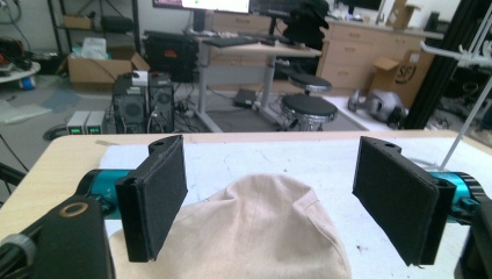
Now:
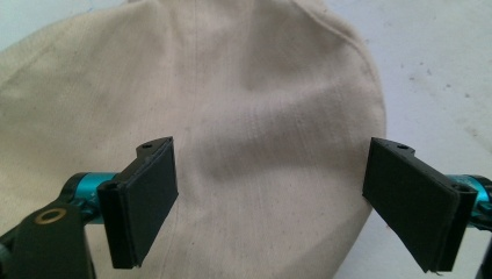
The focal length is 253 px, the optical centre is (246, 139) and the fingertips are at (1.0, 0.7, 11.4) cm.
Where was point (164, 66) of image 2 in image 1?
[230, 232]
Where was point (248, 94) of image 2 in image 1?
[277, 263]
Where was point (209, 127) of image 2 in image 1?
[250, 277]
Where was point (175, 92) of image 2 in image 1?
[232, 250]
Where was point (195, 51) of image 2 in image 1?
[250, 228]
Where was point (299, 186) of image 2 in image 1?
out of view
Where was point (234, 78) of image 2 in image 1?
[271, 250]
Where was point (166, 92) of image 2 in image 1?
[227, 249]
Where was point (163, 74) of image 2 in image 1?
[228, 237]
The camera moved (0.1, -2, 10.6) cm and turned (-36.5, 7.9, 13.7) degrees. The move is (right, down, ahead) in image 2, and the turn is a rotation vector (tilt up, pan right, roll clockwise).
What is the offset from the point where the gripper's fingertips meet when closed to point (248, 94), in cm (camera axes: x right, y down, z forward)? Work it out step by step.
Same point in image 1: (277, 263)
Lens distortion: small
With the camera's turn undone = (277, 263) rotated by (36.5, -7.9, -13.7) degrees = (247, 88)
Disparity in y = 88 - 94 = -6 px, too small to triangulate
Estimated depth: about 14.3 cm
Right of the camera = (x - centre x) * depth / focal length = (248 - 246) * 14.3 / 253 = 0.1 cm
Down from the camera = (y - centre y) * depth / focal length = (94 - 139) * 14.3 / 253 = -2.5 cm
From the fingertips = (right, down, depth) - fingertips = (0.1, -2.5, 14.3) - (1.0, 0.7, 11.4) = (-0.9, -3.2, 2.9) cm
Between the fingers? no
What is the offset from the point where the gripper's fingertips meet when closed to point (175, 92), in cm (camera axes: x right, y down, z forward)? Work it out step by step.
Same point in image 1: (232, 250)
Lens distortion: small
With the camera's turn undone = (232, 250) rotated by (36.5, -7.9, -13.7) degrees = (204, 87)
Disparity in x = 204 - 175 = 29 px
Pixels from centre = 204 - 246 = -42 px
Depth = (focal length * move right - pixels from centre * move ahead) / disparity = (253 * 0.1 - (-42) * 10.6) / 29 = (25.3 - (-445.2)) / 29 = 470.5 / 29 = 16.2 cm
Right of the camera = (x - centre x) * depth / focal length = (175 - 246) * 16.2 / 253 = -4.5 cm
Down from the camera = (y - centre y) * depth / focal length = (92 - 139) * 16.2 / 253 = -3.0 cm
From the fingertips = (right, down, depth) - fingertips = (-4.5, -3.0, 16.2) - (1.0, 0.7, 11.4) = (-5.5, -3.7, 4.8) cm
Between the fingers? no
